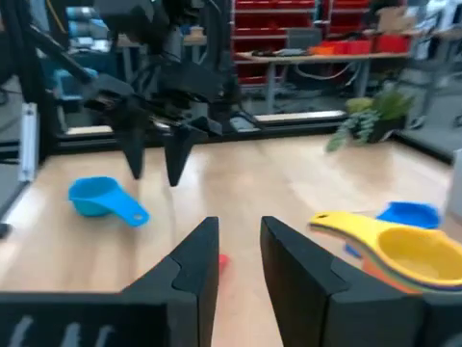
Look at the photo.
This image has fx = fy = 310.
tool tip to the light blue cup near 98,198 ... 12.9in
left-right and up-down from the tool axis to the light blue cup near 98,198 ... 6.0in left; 4.4in down
